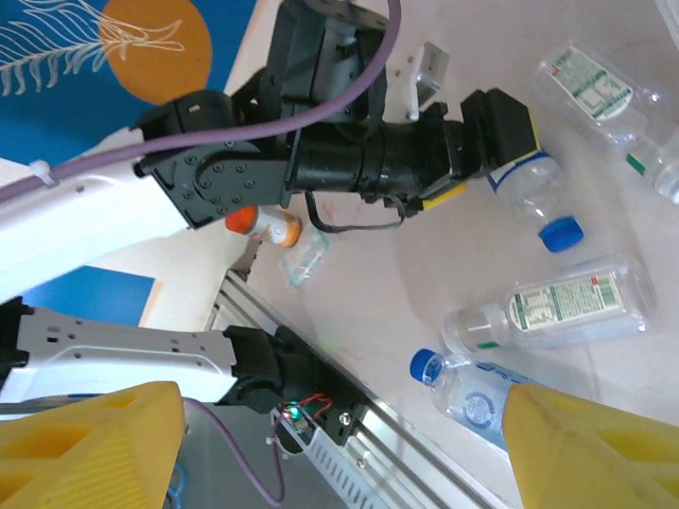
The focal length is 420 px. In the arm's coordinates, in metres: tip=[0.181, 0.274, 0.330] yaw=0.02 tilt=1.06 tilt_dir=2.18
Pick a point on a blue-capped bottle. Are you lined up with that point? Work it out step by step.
Blue-capped bottle: pixel (470, 389)
Going straight down, the gripper lands at: (641, 405)
Gap right in the picture ≈ -0.108 m
Gap up in the picture ≈ 0.012 m
Picture right, in the arm's axes = (cos(yaw), sin(yaw)) = (cos(0.02), sin(0.02)) = (1.000, 0.020)
Picture up, in the arm's axes = (-sin(yaw), cos(yaw)) = (-0.020, 1.000)
Move = gap right × picture right + gap up × picture up = -0.108 × (1.000, 0.020) + 0.012 × (-0.020, 1.000) = (-0.108, 0.010) m
New position = tip + move = (0.181, 0.274) + (-0.108, 0.010) = (0.073, 0.284) m
Length of the move = √((-0.108)² + 0.010²) = 0.108 m
Lined up (within 0.02 m)? 0.108 ≥ 0.02, so no
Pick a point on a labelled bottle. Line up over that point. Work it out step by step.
Labelled bottle: pixel (602, 299)
Going straight down, the gripper lands at: (641, 405)
Gap right in the picture ≈ 0.001 m
Gap up in the picture ≈ 0.070 m
Picture right, in the arm's axes = (cos(yaw), sin(yaw)) = (cos(0.02), sin(0.02)) = (1.000, 0.020)
Picture up, in the arm's axes = (-sin(yaw), cos(yaw)) = (-0.020, 1.000)
Move = gap right × picture right + gap up × picture up = 0.001 × (1.000, 0.020) + 0.070 × (-0.020, 1.000) = (0.000, 0.070) m
New position = tip + move = (0.181, 0.274) + (0.000, 0.070) = (0.181, 0.344) m
Length of the move = √(0.000² + 0.070²) = 0.070 m
Already lined up (within 0.02 m)? 0.070 ≥ 0.02, so no
